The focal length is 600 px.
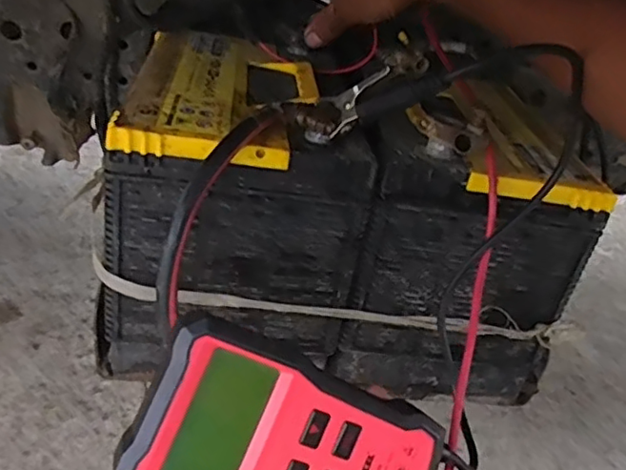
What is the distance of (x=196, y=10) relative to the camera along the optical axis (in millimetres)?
668

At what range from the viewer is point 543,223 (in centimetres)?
42.4

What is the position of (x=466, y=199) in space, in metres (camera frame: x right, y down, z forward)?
(0.107, -0.025, 0.412)

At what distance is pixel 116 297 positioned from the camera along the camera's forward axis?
1.394 feet

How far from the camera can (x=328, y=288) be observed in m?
0.44

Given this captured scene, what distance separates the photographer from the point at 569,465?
1.04m

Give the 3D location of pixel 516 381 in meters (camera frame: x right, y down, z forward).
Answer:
(0.177, 0.127, 0.509)

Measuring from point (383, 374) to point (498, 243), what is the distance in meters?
0.15

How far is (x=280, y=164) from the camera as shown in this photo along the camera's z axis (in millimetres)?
385

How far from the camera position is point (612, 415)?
1189mm

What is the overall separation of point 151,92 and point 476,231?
9.77 inches

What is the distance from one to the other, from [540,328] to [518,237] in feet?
0.28

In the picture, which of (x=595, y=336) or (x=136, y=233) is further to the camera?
(x=595, y=336)

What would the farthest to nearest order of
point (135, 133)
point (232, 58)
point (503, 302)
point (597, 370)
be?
point (597, 370) → point (232, 58) → point (503, 302) → point (135, 133)

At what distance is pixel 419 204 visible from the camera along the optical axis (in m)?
0.41

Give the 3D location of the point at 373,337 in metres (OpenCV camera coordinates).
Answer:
(0.048, 0.081, 0.474)

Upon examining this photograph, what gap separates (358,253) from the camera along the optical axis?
1.406 ft

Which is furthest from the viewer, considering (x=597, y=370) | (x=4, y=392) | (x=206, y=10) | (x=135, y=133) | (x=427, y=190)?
(x=597, y=370)

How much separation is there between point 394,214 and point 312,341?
123 mm

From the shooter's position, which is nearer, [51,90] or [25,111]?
[51,90]

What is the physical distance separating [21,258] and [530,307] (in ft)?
3.67

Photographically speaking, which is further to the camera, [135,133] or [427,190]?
[427,190]

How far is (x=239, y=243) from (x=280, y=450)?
0.17 meters
